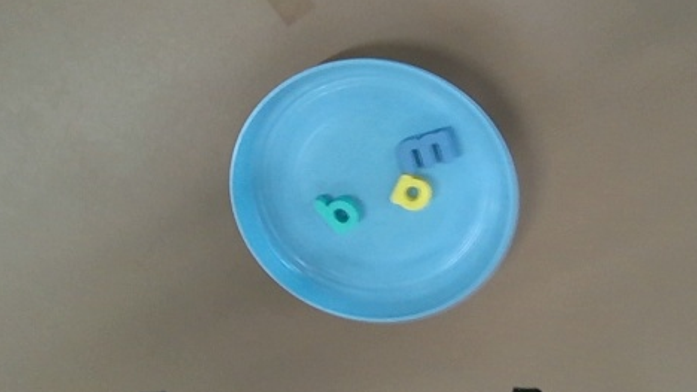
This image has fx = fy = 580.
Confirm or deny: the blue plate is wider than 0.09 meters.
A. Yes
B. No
A.
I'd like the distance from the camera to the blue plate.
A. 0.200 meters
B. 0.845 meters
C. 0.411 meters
C.
